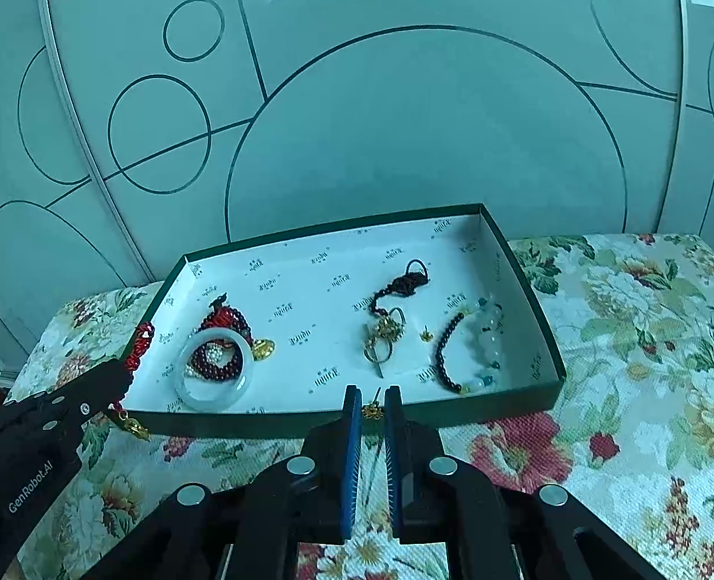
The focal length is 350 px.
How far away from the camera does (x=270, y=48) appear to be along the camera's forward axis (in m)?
0.274

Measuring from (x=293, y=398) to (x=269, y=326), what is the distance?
8.3 cm

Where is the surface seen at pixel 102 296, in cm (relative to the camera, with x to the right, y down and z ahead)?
(-38.5, 0.3, 43.3)

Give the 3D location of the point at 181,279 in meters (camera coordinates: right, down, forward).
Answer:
(-0.198, -0.014, 0.364)

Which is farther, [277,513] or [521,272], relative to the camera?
[521,272]

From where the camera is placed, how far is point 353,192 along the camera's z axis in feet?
1.214

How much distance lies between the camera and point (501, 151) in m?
0.322

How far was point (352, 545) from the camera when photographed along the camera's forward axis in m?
0.153

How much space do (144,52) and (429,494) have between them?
0.440 meters

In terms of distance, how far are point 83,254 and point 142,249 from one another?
0.459ft

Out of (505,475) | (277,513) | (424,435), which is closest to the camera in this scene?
(277,513)

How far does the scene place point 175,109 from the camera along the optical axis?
31.3cm

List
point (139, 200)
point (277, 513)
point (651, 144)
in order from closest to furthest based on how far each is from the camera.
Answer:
point (277, 513)
point (651, 144)
point (139, 200)

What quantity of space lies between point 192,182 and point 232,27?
186 millimetres

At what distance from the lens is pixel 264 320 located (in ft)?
1.016

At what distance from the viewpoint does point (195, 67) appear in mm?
284

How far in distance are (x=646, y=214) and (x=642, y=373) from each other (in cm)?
27.6

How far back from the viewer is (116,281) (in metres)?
0.482

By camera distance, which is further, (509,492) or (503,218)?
(503,218)

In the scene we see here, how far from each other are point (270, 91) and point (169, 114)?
0.396 feet

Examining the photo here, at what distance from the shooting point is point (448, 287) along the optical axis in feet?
0.964

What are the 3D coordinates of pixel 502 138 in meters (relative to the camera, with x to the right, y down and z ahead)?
(0.145, -0.156, 0.315)

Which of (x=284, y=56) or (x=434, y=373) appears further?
(x=284, y=56)
